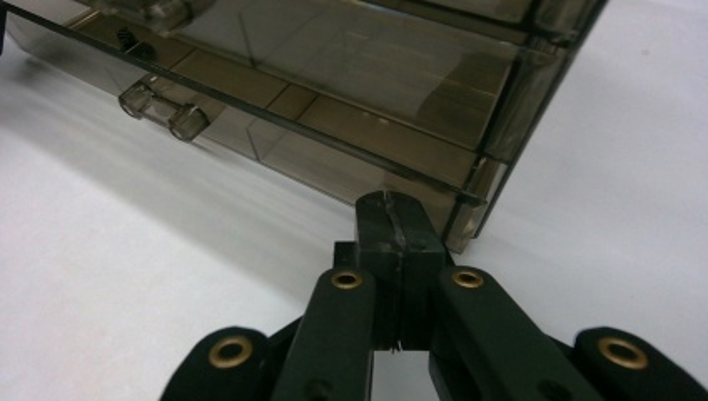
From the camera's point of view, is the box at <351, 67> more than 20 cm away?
No
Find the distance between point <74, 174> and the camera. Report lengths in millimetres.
Close to 141 mm.
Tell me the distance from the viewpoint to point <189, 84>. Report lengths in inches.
Approximately 4.3 in.
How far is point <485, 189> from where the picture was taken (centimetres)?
Point <485, 189> sits about 8.8 cm away.
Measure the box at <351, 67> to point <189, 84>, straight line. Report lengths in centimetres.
Approximately 5.1 cm.
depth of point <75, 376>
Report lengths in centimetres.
Point <75, 376> sits about 10.0 cm away.
